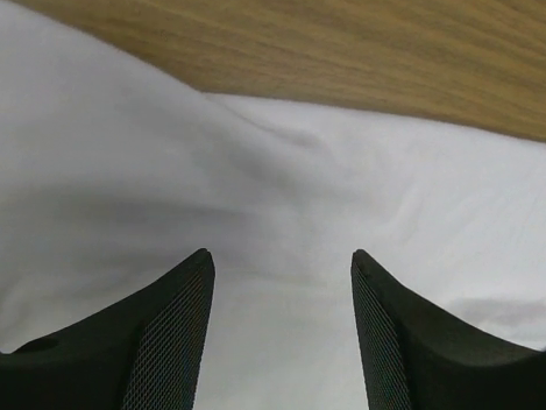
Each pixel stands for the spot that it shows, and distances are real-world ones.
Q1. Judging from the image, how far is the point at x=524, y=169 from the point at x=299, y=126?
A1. 13.7 cm.

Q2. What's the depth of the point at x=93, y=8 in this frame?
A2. 14.1 cm.

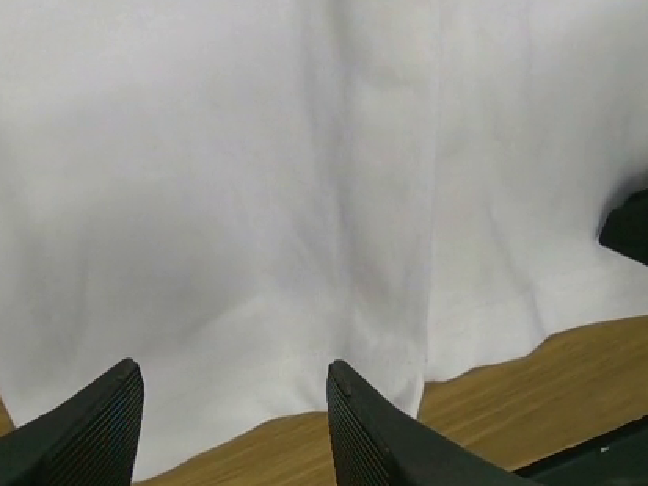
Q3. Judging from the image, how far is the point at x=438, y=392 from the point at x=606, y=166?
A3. 9.4 cm.

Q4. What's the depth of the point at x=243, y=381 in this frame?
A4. 19.4 cm.

